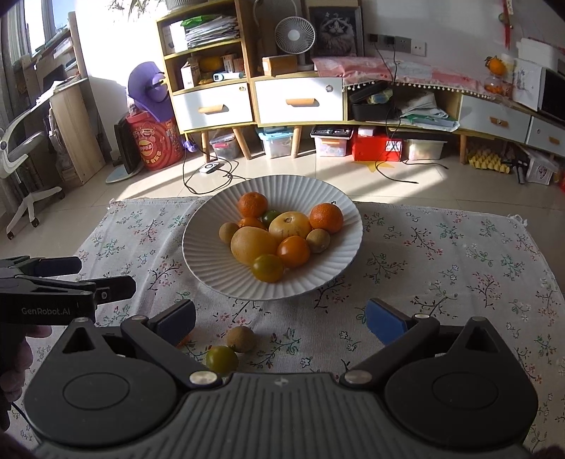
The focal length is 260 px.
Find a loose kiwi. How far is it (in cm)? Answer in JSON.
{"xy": [240, 338], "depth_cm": 21.7}
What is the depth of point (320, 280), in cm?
24.0
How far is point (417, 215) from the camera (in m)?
0.341
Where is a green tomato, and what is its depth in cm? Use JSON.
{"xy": [221, 359], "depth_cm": 20.2}
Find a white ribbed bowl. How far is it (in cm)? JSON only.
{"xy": [212, 261], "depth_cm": 28.5}
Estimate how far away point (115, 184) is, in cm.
128.1
